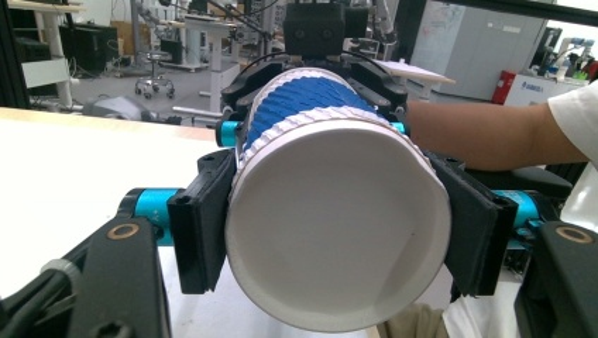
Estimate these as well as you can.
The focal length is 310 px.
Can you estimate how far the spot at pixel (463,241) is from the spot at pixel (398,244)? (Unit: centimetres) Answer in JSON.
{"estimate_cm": 1.6}
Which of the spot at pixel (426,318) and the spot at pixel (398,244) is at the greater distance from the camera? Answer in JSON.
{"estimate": "spot at pixel (426,318)"}
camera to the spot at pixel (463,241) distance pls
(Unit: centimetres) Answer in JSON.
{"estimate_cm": 7.7}
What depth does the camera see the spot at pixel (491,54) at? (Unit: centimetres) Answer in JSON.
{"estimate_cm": 445.7}
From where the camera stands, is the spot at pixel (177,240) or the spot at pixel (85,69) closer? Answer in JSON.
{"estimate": "spot at pixel (177,240)"}
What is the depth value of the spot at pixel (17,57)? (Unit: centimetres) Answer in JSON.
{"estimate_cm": 105.0}
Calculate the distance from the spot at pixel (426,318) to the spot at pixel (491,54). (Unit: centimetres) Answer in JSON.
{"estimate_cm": 524.8}
